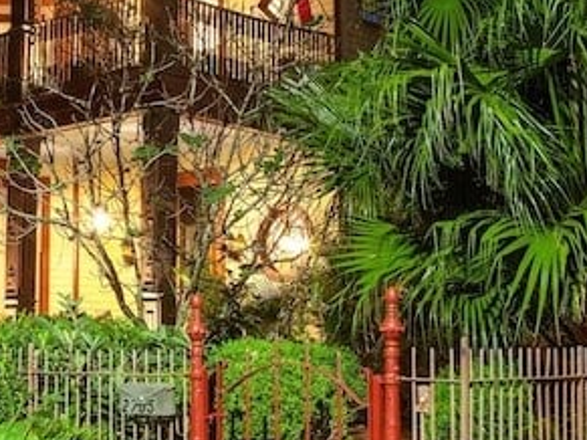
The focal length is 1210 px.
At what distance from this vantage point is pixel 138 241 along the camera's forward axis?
13.3 m

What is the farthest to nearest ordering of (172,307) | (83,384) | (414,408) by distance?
(172,307) > (83,384) > (414,408)

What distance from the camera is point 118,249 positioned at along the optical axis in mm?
15480

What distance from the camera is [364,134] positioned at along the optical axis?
23.3ft

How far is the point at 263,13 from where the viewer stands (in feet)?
54.6

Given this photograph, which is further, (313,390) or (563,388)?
(313,390)

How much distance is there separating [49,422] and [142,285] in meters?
5.50

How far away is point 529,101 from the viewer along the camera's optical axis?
273 inches

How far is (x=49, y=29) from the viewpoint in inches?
588

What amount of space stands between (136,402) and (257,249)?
4.81 m

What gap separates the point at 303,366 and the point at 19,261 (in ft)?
34.0

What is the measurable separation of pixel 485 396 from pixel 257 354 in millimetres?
2102

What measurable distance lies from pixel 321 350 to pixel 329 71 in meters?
1.93

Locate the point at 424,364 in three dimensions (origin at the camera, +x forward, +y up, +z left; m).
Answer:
(7.92, -0.91, -0.83)

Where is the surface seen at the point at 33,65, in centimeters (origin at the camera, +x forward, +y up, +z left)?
(1510, 196, 331)

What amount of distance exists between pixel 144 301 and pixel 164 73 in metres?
2.50

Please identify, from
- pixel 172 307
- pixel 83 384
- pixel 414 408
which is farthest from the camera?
pixel 172 307

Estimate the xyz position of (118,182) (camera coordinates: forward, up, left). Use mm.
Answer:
(12587, 390, 1841)

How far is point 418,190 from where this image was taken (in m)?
7.24

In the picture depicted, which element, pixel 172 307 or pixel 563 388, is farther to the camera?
pixel 172 307

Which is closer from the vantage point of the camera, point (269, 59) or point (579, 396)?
point (579, 396)

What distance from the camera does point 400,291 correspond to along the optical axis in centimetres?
698

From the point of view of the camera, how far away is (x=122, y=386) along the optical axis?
725 cm
